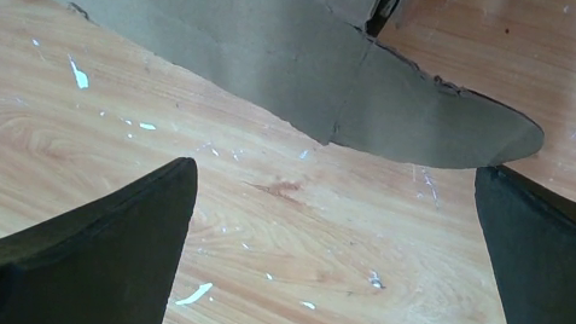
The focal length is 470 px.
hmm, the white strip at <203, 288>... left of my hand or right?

left

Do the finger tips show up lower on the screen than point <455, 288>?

no

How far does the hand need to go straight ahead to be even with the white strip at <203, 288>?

~0.013 meters

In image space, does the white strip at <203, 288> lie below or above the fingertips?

below

